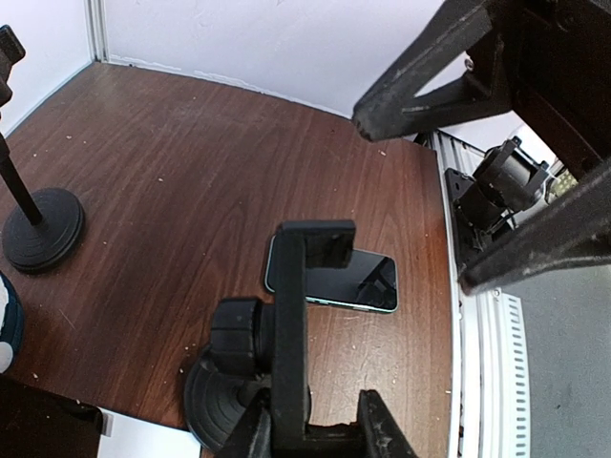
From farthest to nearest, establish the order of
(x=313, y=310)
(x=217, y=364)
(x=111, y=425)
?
(x=313, y=310), (x=111, y=425), (x=217, y=364)

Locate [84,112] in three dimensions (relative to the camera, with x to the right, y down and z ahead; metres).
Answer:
(-0.367, -0.203, 0.396)

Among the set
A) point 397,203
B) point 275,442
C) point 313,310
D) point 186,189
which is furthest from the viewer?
point 397,203

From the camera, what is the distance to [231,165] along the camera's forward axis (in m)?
0.403

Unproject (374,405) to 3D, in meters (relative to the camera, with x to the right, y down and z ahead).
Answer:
(0.017, 0.046, 0.079)

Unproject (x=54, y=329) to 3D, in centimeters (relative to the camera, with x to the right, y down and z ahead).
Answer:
(-25.2, 8.8, 23.4)

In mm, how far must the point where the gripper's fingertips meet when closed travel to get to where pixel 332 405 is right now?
204

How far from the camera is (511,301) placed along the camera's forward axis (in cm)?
38.9

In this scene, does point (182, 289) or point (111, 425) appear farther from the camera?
point (182, 289)

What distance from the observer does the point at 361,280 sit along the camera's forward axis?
0.349m

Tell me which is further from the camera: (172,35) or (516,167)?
(172,35)

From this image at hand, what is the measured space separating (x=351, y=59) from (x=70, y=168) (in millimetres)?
475

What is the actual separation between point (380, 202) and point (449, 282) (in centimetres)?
14.2

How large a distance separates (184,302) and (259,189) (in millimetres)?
170

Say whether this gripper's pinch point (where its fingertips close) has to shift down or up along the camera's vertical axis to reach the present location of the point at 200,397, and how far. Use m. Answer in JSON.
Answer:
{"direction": "down", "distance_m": 0.079}

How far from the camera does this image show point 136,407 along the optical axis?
8.81 inches

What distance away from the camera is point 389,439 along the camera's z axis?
0.207 ft

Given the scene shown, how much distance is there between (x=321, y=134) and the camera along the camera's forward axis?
0.484 m

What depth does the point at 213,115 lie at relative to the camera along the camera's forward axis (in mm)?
451

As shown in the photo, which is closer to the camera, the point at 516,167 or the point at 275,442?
the point at 275,442

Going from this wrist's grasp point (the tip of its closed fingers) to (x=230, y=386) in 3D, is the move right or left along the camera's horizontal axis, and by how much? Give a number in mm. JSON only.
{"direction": "left", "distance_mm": 71}

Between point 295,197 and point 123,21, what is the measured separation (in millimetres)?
536

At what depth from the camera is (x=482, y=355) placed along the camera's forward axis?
33.5 cm

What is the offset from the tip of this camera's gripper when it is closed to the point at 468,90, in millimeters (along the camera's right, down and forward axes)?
(62, -114, 18)

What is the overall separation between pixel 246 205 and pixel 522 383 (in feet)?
1.360

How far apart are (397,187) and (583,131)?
376 mm

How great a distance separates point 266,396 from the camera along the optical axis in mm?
82
